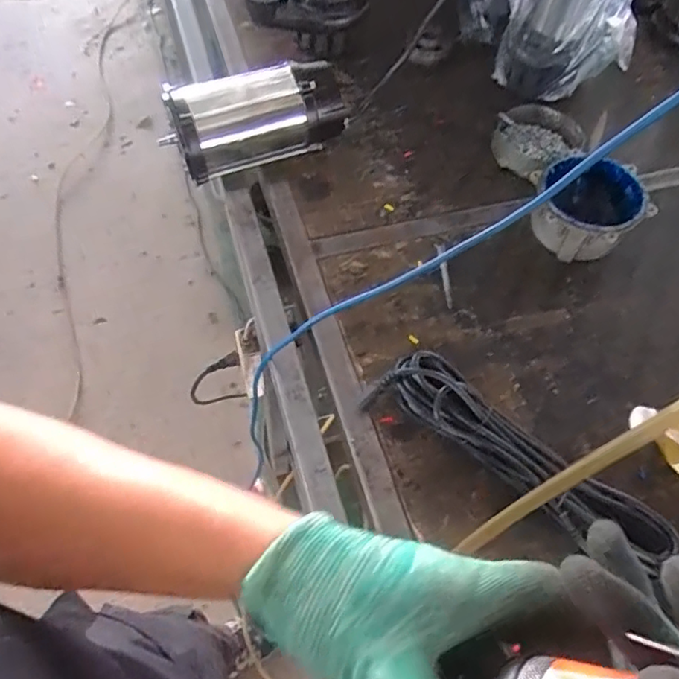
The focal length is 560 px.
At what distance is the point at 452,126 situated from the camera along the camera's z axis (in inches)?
39.24

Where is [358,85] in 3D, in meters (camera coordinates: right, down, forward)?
(0.034, -0.459, 1.002)

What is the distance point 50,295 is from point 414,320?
141.3 centimetres

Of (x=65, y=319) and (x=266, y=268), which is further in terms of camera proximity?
(x=65, y=319)

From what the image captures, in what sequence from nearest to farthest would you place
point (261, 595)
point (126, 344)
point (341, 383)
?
1. point (261, 595)
2. point (341, 383)
3. point (126, 344)

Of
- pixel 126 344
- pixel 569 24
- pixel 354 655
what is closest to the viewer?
pixel 354 655

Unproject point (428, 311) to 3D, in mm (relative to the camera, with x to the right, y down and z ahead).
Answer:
(124, -39, 771)

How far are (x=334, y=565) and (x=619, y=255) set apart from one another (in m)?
0.770

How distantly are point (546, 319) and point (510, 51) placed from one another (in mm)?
527

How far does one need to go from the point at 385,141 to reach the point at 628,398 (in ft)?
1.828

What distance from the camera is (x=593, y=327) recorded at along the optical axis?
2.559 ft

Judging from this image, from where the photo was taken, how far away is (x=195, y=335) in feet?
5.692

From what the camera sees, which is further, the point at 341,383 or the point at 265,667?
the point at 265,667

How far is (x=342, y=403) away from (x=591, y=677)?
19.45 inches

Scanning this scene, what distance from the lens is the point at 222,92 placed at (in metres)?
0.829

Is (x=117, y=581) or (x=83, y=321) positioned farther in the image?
(x=83, y=321)

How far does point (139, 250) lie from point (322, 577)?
71.08 inches

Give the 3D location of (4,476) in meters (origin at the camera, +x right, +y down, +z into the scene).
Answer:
(-0.178, 0.073, 0.296)

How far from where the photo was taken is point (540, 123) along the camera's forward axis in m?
0.973

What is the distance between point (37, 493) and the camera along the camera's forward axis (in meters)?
0.295

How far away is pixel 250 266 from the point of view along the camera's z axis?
0.810 meters

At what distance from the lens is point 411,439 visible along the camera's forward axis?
67.6 centimetres

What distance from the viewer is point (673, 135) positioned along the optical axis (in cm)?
103.3
